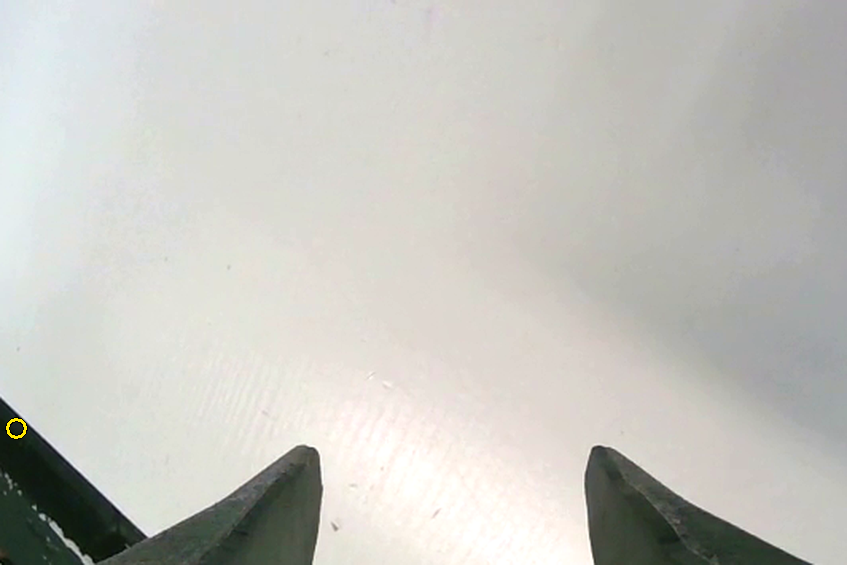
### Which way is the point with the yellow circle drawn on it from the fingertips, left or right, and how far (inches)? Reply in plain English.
Just about 9.4 inches left.

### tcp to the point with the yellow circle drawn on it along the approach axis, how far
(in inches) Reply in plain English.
Approximately 5.1 inches.

